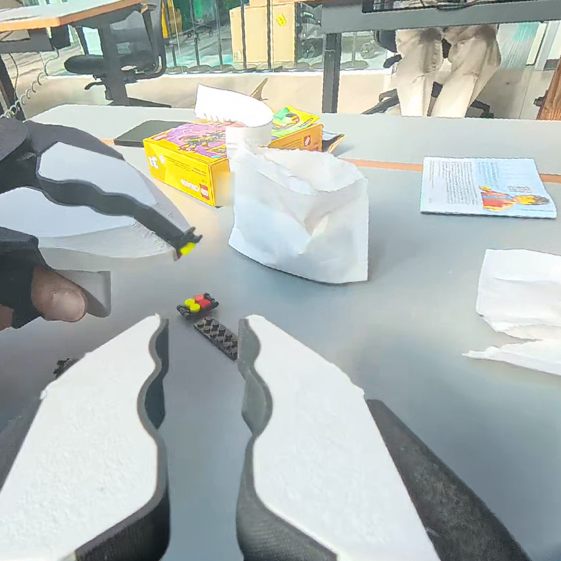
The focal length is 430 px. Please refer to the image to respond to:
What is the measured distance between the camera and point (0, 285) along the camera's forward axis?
0.598ft

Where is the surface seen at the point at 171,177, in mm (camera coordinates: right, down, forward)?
(-131, -116, 520)

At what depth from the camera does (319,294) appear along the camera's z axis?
0.35 metres

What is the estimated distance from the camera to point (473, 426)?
0.25 metres

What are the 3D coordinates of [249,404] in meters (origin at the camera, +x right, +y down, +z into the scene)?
(-0.008, 0.030, 0.101)

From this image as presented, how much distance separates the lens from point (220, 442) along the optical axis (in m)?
0.23

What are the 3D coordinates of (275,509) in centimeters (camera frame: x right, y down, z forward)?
(-0.1, 3.7, 6.6)

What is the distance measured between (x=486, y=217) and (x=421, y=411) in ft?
0.79

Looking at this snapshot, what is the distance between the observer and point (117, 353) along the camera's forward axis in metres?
0.10

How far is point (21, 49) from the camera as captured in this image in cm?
229.2

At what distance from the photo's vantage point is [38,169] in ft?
0.67

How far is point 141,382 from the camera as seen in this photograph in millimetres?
91

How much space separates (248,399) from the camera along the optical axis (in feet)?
0.33
